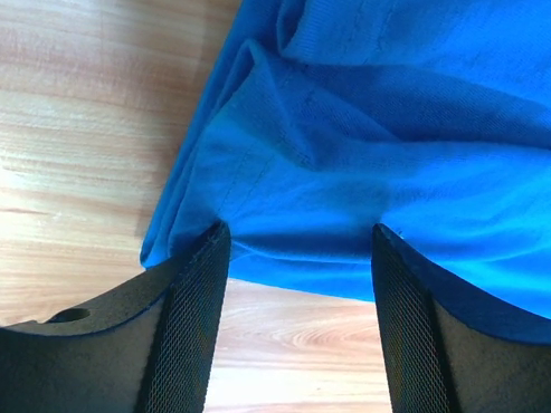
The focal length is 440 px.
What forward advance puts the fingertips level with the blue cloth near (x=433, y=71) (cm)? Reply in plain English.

Something like 1.0 cm.

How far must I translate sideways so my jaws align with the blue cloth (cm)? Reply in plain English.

Should be 3.4 cm to the right.

